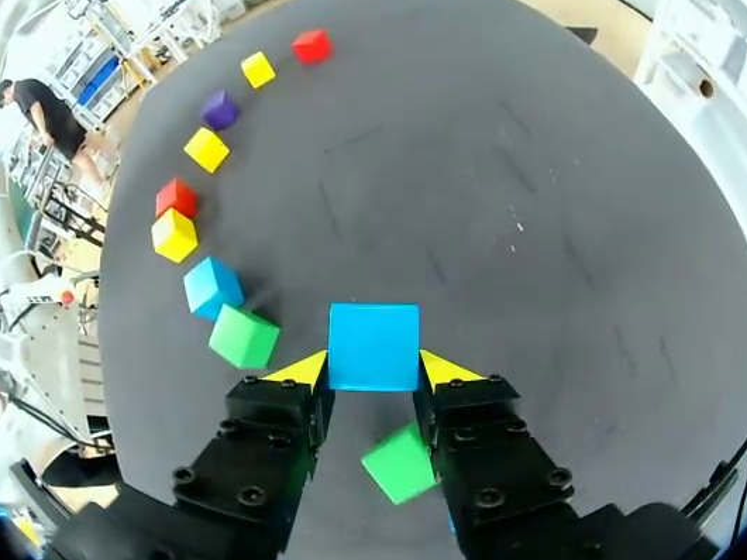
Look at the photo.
The small light blue cube is approximately 30 millimeters in width.
The small light blue cube has a depth from the camera of 95 millimeters.
